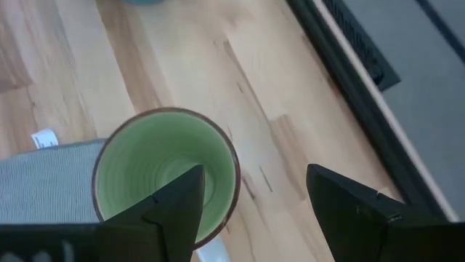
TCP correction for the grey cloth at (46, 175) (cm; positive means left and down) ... [+19, +6]
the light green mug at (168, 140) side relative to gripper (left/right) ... left
